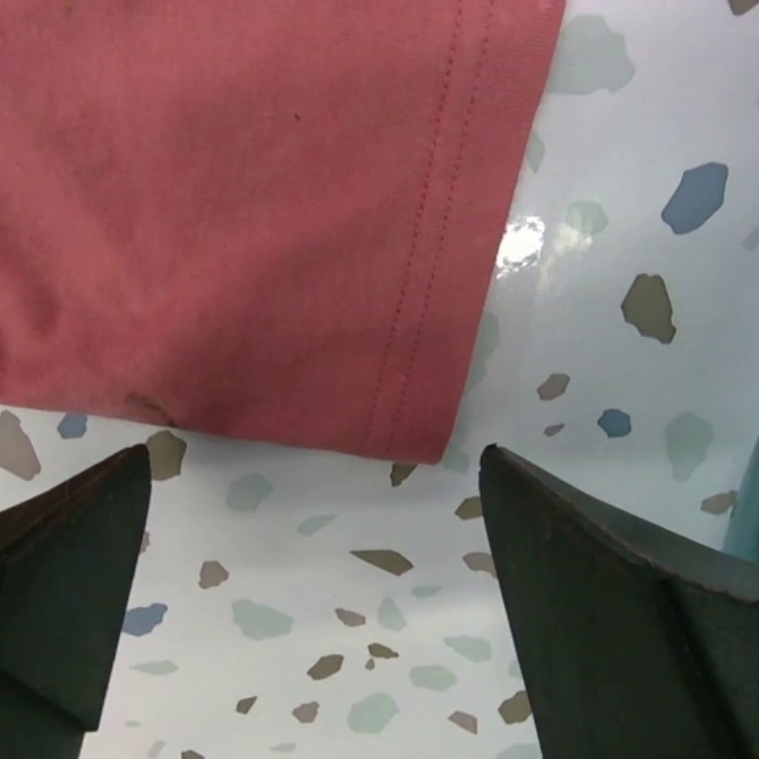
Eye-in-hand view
- Checking alignment with the salmon-pink t-shirt at pixel (181, 222): does the arm go left or right?
- left
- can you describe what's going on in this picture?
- a piece of reddish-pink fabric with a stitched hem lies on a shiny, speckled white surface. two dark gripper fingers reach in from the lower left and lower right, on either side of the fabric's bottom corner. a bit of something teal shows at the right edge.
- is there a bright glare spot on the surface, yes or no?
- yes
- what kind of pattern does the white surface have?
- terrazzo-style multicolored chips
